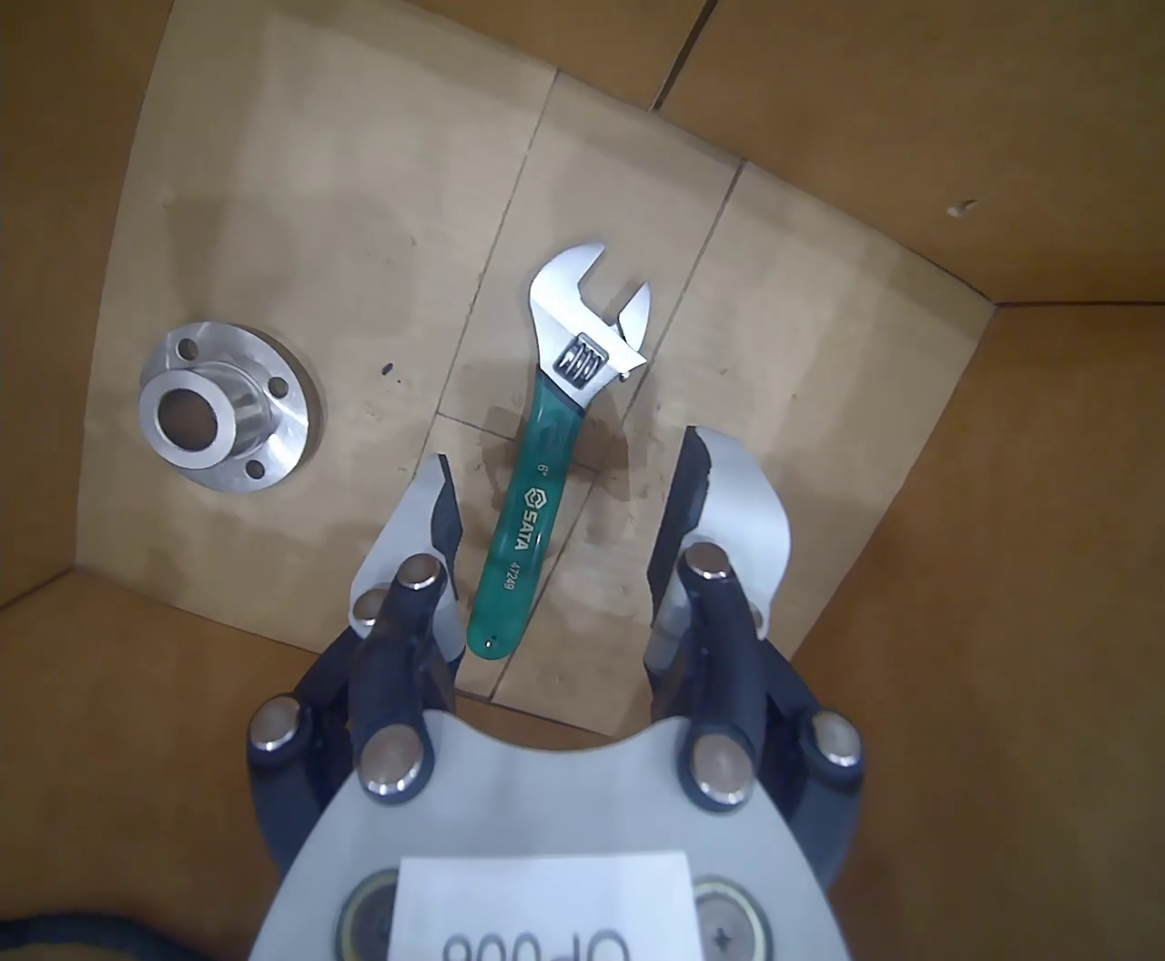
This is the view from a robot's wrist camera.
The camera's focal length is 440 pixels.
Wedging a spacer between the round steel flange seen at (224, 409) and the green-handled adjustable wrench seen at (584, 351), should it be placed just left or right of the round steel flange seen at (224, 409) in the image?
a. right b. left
a. right
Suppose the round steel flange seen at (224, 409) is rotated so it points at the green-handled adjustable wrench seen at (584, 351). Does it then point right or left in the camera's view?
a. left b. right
b. right
